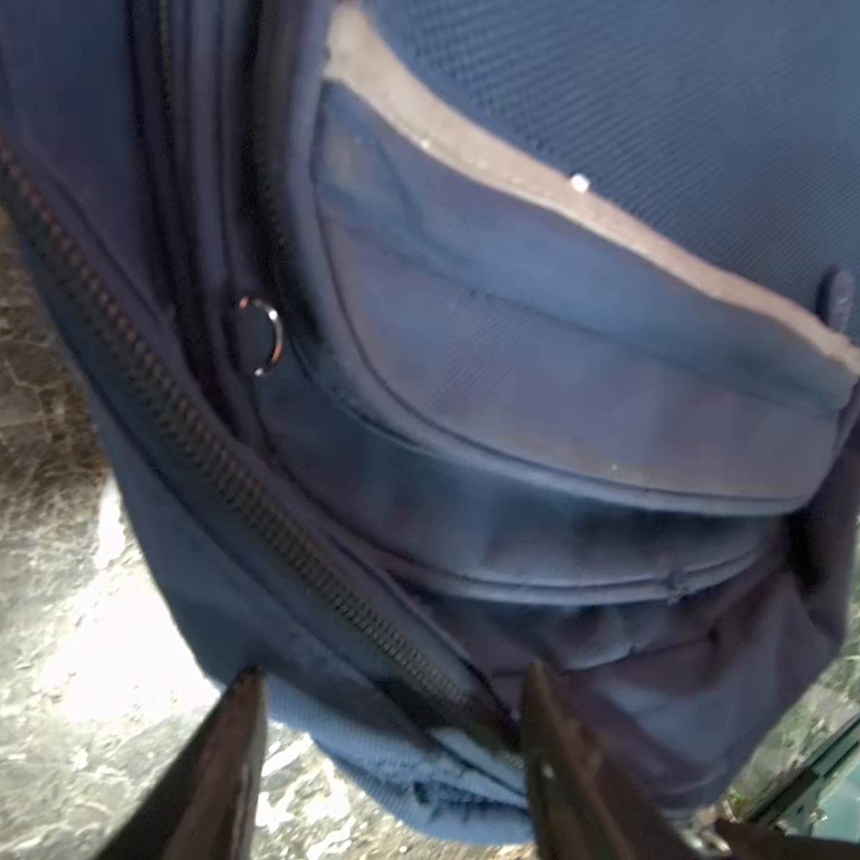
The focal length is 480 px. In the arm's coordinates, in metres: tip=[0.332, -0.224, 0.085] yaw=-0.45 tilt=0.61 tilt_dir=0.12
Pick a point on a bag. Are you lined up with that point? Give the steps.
Bag: pixel (461, 270)
Where the gripper would land if lowered vertically: (272, 555)
Offset right in the picture ≈ 0.016 m
Offset up in the picture ≈ 0.075 m
Picture right, in the arm's axes = (cos(yaw), sin(yaw)) = (cos(-0.45), sin(-0.45)) = (0.900, -0.435)
Picture up, in the arm's axes = (-sin(yaw), cos(yaw)) = (0.435, 0.900)
Move = offset right · picture right + offset up · picture up = 0.016 · (0.900, -0.435) + 0.075 · (0.435, 0.900) = (0.047, 0.061) m
New position = tip + move = (0.332, -0.224) + (0.047, 0.061) = (0.379, -0.163) m
Distance to move = √(0.047² + 0.061²) = 0.077 m
Lined up (within 0.02 m)? 0.077 ≥ 0.02, so no
